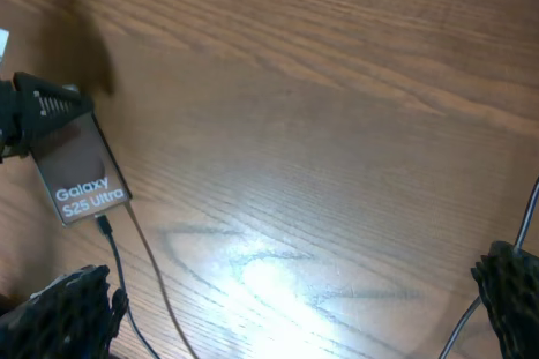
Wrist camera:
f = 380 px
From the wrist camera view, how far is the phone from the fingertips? 40.4 cm
